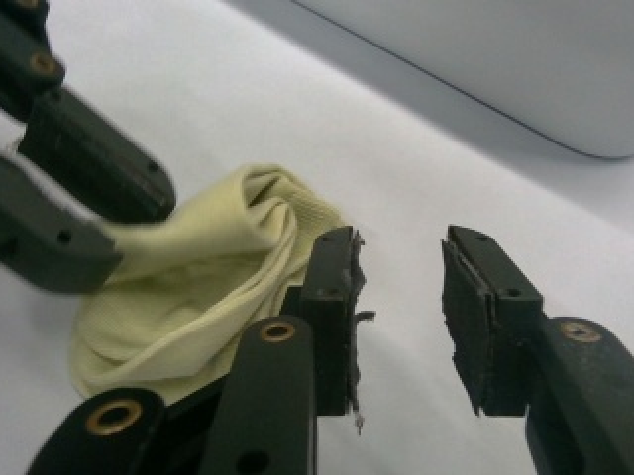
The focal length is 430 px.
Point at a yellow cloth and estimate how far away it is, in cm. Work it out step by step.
Position in the image: (240, 228)
Edge pixels: (84, 395), (275, 167)
Size in the image = √((275 − 84)² + (395 − 167)²) = 297 px
Actual size ≈ 8.2 cm
Distance = focal length × actual size ÷ size in the image = 430 × 8.2 ÷ 297 = 11.9 cm
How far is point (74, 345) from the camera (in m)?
0.133
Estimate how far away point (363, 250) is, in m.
0.164
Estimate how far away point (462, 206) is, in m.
0.174
